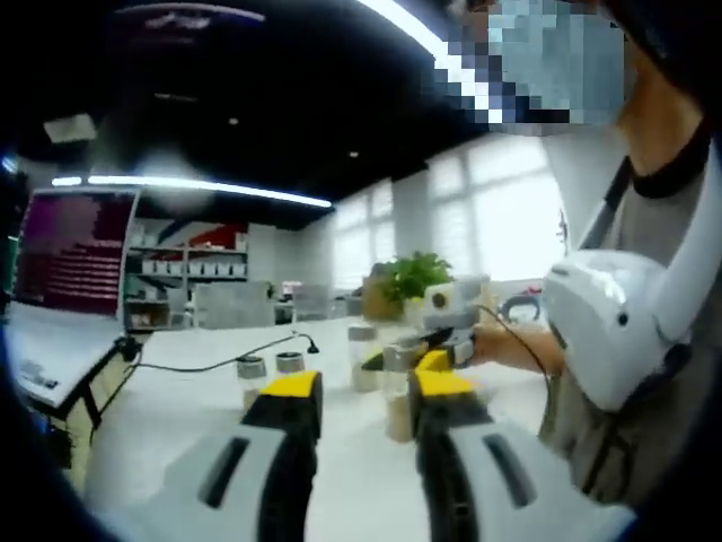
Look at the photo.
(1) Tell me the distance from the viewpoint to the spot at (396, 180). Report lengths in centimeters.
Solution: About 354.1 centimeters.
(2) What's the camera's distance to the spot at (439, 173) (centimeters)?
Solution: It's 293.7 centimeters away.
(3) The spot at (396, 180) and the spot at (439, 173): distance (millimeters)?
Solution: I'd say 805 millimeters.
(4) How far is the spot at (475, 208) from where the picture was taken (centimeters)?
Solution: Somewhere near 255.7 centimeters.
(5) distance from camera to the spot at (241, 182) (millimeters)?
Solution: Estimated at 3568 millimeters.
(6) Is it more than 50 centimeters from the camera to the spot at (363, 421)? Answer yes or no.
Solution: No.
